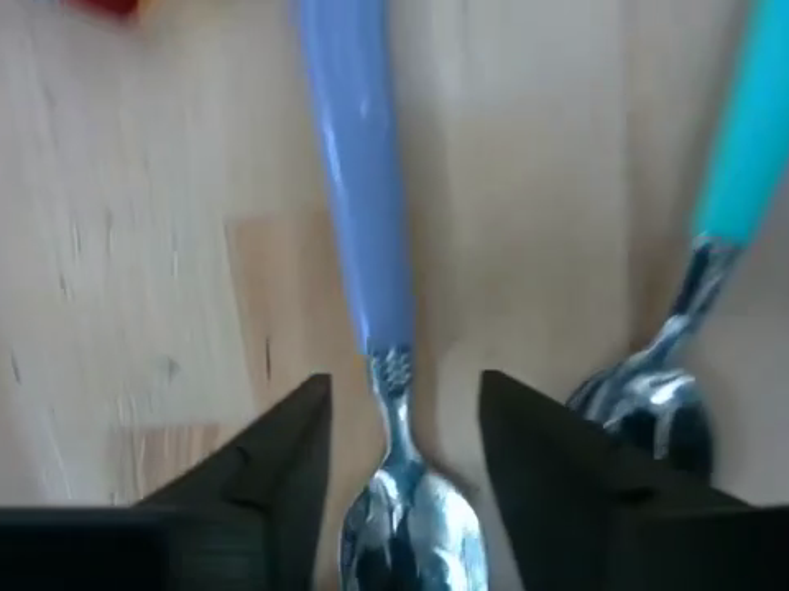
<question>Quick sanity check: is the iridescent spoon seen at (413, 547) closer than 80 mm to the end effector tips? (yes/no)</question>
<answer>yes</answer>
